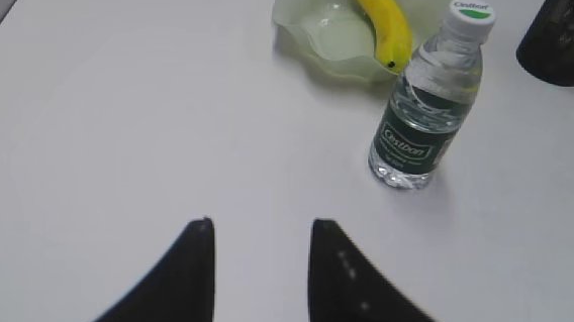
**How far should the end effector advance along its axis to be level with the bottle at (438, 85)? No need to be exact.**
Around 24 cm to go.

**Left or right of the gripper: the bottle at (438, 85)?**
I'm going with right.

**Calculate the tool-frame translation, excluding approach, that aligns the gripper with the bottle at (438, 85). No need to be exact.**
The gripper should go 13 cm to the right and 3 cm down.

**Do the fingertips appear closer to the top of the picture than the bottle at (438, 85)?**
No.

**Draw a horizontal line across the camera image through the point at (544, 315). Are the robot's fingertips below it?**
No.

